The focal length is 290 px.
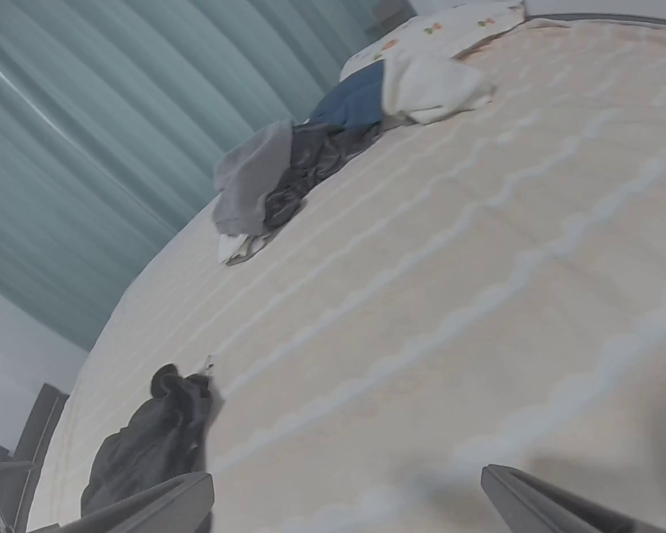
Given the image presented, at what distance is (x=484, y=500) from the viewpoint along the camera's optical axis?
9.6 centimetres

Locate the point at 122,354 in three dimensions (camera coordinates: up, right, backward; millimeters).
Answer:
(-211, -565, -665)

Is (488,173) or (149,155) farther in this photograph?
(149,155)

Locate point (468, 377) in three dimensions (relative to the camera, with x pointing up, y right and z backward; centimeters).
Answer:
(-5.8, 7.5, -14.4)

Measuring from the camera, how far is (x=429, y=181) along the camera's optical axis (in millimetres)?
305

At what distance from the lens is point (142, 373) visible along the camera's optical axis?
18.57 inches

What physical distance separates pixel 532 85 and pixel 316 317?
410 mm

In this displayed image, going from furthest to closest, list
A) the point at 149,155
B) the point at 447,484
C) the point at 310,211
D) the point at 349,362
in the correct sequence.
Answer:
the point at 149,155 > the point at 310,211 > the point at 349,362 > the point at 447,484

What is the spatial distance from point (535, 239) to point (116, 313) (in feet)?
5.378

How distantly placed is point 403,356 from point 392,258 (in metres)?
0.100

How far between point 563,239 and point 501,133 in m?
0.180

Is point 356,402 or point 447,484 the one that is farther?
point 356,402

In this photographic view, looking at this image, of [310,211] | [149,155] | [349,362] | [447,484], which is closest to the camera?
[447,484]

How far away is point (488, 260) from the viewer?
0.626 feet

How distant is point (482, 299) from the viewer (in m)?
0.173

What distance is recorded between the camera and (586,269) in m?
0.140

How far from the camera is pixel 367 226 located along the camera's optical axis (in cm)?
31.9

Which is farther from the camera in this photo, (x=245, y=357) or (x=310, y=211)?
(x=310, y=211)

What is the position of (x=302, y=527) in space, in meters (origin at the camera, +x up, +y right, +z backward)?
(-0.151, -0.019, -0.131)

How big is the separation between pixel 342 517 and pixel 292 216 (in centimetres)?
41.7

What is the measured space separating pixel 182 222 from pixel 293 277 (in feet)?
5.548

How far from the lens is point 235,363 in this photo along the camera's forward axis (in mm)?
294

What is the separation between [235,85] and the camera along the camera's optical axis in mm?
1398
